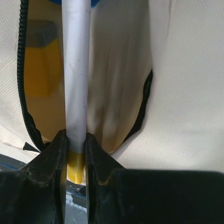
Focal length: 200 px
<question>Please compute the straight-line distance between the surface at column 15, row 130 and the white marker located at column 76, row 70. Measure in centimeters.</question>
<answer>Around 6.7 cm.</answer>
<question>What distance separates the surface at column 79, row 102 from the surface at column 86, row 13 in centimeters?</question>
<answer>Close to 4.3 cm.</answer>
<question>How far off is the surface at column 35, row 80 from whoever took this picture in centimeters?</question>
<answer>It's 12.5 cm away.</answer>
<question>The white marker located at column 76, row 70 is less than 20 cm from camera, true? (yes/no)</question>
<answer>Yes</answer>
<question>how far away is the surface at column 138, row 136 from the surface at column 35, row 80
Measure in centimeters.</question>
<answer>It's about 8.9 cm.</answer>
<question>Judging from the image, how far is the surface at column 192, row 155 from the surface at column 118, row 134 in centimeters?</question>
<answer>I'd say 5.7 cm.</answer>
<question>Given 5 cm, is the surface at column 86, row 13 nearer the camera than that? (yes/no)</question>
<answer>No</answer>
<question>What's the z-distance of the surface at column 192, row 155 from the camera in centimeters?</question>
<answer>The depth is 15.9 cm.</answer>
